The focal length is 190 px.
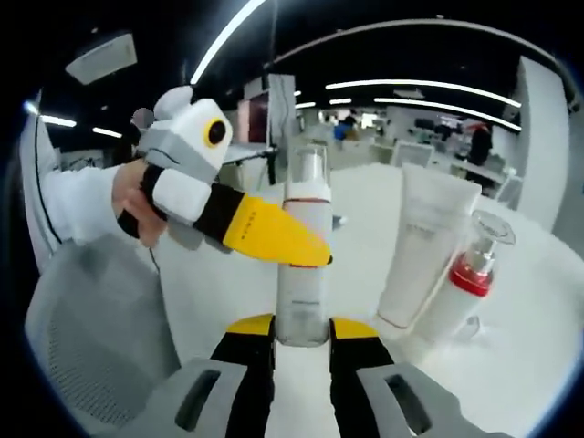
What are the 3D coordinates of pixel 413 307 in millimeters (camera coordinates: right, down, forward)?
(101, 73, 145)

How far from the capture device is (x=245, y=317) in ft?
0.739

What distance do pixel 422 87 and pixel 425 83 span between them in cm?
12.8

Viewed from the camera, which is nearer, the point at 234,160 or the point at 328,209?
the point at 328,209

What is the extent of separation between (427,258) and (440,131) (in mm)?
4142

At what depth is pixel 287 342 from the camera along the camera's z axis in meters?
0.091

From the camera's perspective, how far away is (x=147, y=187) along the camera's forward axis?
8.4 centimetres

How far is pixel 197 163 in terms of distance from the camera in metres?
0.133

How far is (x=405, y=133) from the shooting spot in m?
3.197

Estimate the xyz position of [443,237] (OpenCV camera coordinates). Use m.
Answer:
(0.102, 0.007, 0.114)

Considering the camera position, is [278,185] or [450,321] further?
[278,185]

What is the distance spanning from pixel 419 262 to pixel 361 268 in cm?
17.6

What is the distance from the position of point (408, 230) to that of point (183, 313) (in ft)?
0.966

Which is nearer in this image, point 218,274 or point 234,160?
point 218,274

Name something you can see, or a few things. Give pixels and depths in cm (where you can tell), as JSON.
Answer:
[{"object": "red-collared pump bottle", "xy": [464, 283], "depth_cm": 9.8}, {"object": "white desk", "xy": [365, 228], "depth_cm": 41.4}, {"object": "white squeeze tube", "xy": [422, 246], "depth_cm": 12.7}, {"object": "clear cap", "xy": [312, 166]}]

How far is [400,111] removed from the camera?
306.1 cm

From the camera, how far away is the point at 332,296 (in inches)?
10.07

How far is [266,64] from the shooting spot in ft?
1.406
